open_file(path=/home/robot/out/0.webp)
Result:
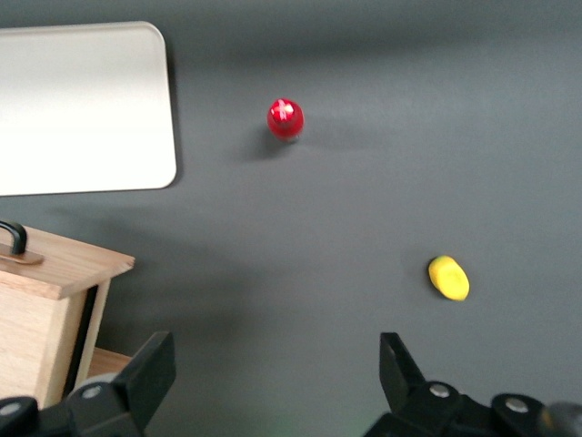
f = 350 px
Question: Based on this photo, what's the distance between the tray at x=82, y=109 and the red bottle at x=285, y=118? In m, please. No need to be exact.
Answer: 0.40 meters

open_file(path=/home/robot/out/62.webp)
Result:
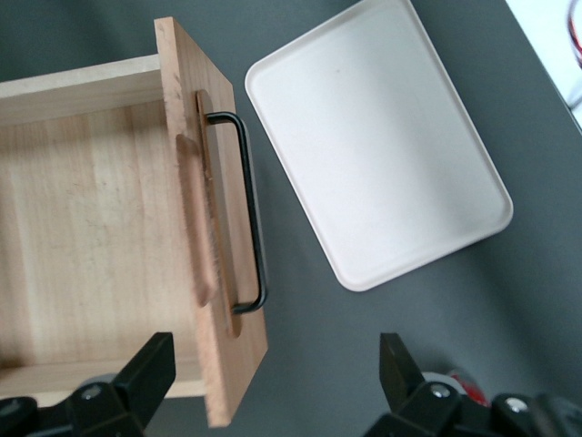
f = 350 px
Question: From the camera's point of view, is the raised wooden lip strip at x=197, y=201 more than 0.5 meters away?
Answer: no

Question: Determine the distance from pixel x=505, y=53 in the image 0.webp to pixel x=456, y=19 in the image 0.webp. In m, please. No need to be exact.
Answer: 0.10 meters

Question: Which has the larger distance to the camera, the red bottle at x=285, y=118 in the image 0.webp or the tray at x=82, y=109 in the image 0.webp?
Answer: the tray

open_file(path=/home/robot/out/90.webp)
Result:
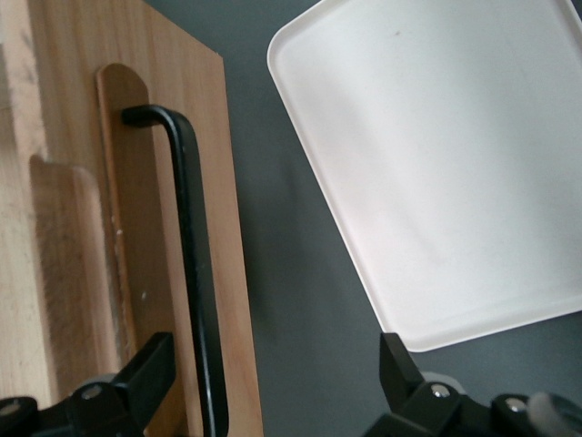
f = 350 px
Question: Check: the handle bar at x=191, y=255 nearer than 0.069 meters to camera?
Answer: no

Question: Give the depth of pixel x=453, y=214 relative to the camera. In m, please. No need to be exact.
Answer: 0.36 meters

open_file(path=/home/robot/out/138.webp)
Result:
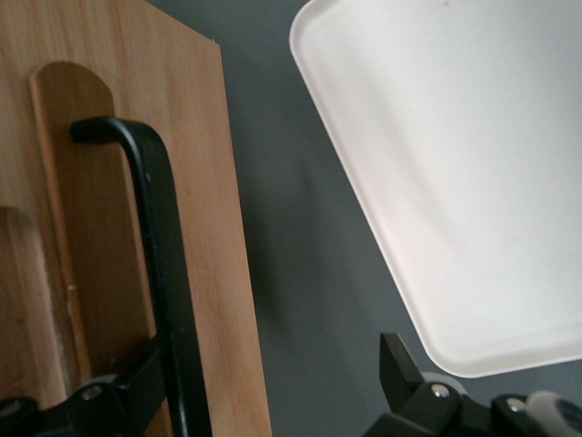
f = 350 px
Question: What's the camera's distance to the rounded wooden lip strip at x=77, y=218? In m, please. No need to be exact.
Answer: 0.12 meters

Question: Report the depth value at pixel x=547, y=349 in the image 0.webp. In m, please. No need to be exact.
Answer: 0.65 meters

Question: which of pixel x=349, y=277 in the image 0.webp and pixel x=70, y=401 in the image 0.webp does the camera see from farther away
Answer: pixel x=349, y=277 in the image 0.webp

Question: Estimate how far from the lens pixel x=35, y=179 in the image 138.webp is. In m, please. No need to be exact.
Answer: 0.11 meters

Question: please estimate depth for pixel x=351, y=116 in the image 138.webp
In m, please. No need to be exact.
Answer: 0.34 meters

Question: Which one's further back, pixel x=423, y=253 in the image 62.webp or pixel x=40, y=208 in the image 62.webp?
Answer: pixel x=423, y=253 in the image 62.webp

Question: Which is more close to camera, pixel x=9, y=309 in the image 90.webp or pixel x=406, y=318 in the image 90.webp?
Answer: pixel x=9, y=309 in the image 90.webp

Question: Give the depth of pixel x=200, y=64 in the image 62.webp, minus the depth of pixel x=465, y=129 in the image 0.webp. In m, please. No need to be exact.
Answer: -0.31 meters

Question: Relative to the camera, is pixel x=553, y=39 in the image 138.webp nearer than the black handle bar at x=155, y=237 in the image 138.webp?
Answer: no

